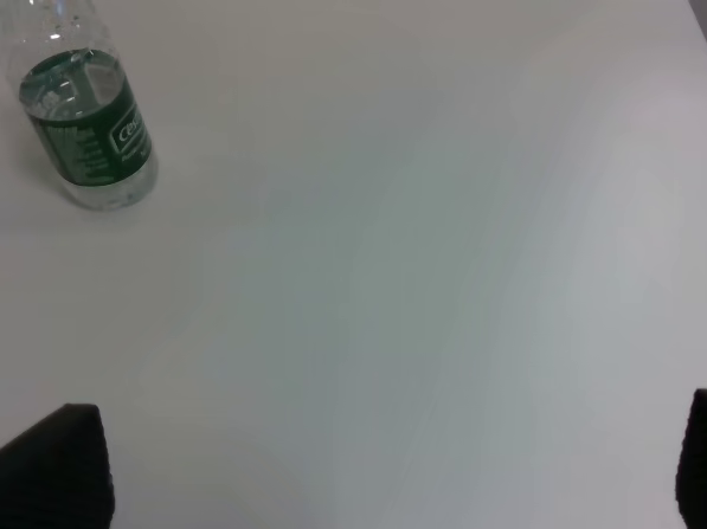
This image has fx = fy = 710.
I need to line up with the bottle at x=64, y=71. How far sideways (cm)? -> For the bottle at x=64, y=71: 16.4 cm left.
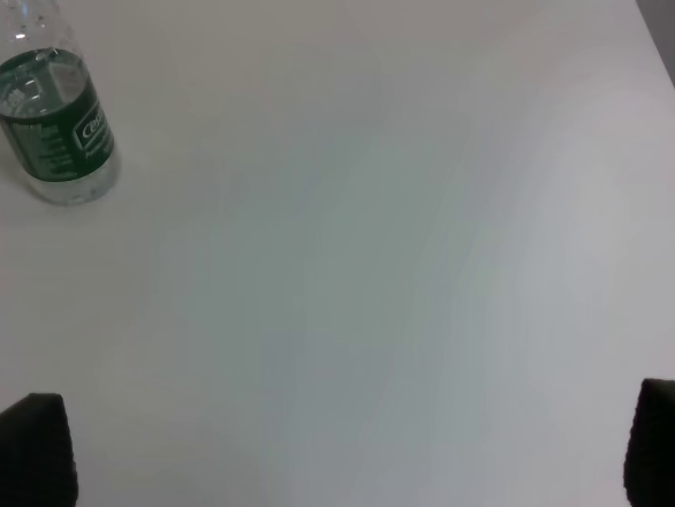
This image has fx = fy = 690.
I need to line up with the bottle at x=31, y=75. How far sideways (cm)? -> For the bottle at x=31, y=75: 16.4 cm left.
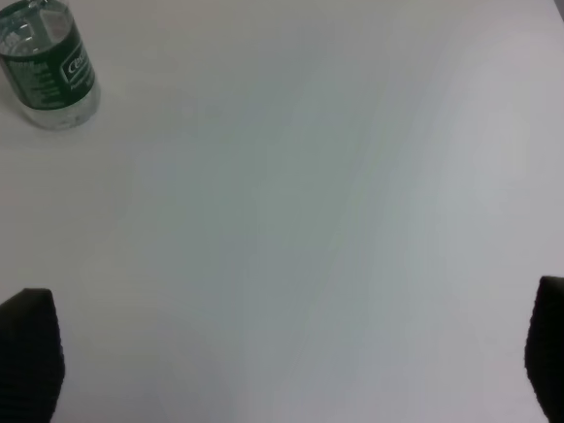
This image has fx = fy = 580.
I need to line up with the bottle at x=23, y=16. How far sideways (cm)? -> For the bottle at x=23, y=16: 16.4 cm left.
